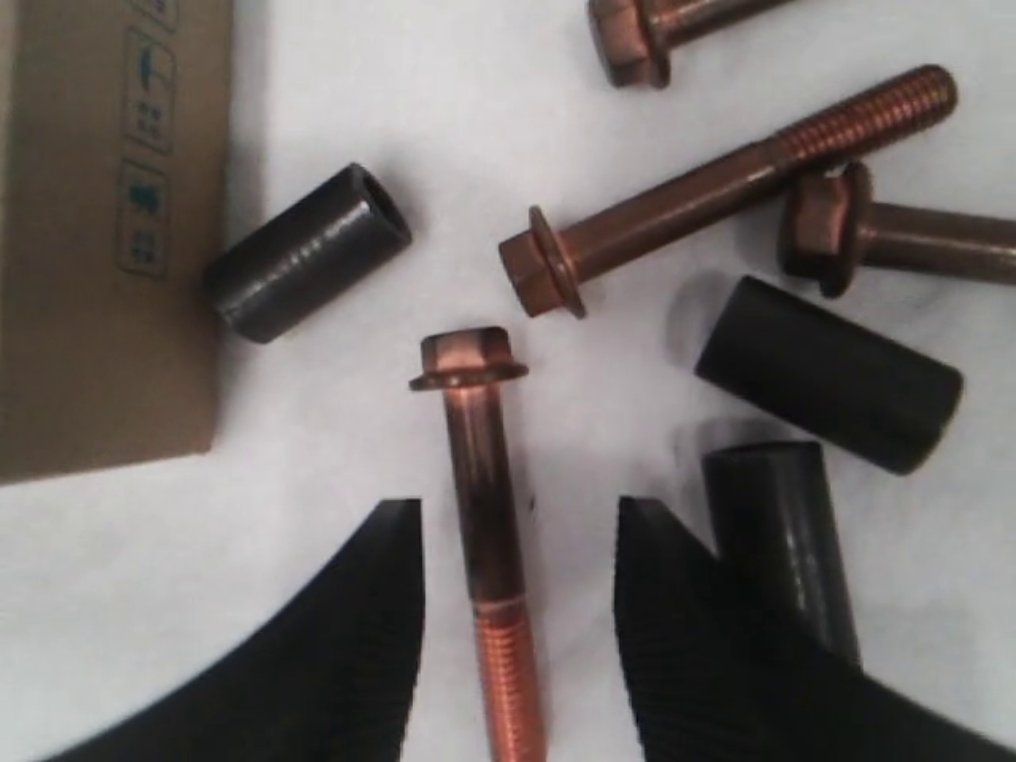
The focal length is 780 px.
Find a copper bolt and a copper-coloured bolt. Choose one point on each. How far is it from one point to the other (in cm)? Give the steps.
Copper bolt: at (837, 230), depth: about 11.9 cm
Copper-coloured bolt: at (548, 262), depth: about 12.7 cm
Offset across the image: about 4.3 cm
Depth offset = 12.7 - 11.9 = 0.8 cm
Straight-line distance = sqrt(offset across the image^2 + depth offset^2) = sqrt(4.3^2 + 0.8^2) = 4.4 cm
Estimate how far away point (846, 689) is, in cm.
7.0
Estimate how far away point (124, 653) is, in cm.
15.4
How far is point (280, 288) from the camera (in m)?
0.137
